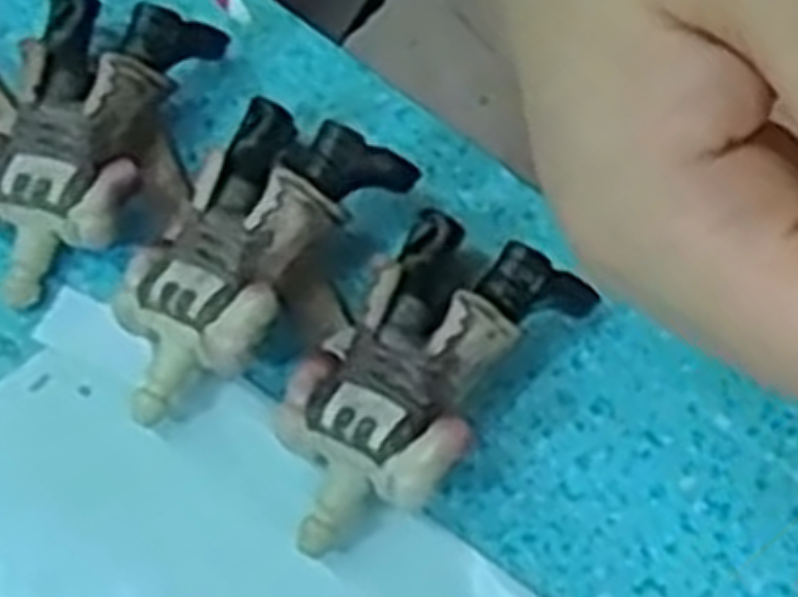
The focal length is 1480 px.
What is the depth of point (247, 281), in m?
0.253
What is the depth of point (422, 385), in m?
0.243
